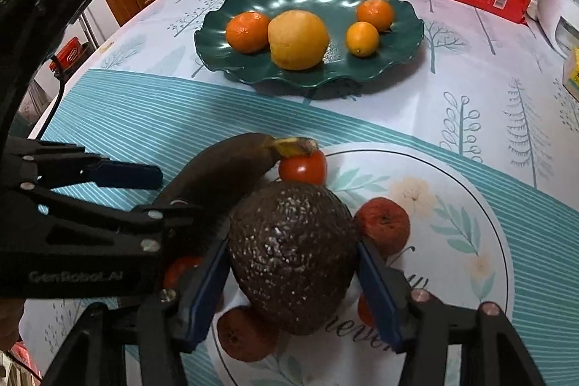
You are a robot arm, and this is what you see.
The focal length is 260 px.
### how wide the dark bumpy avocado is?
2.2 in.

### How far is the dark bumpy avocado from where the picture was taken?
3.9 in.

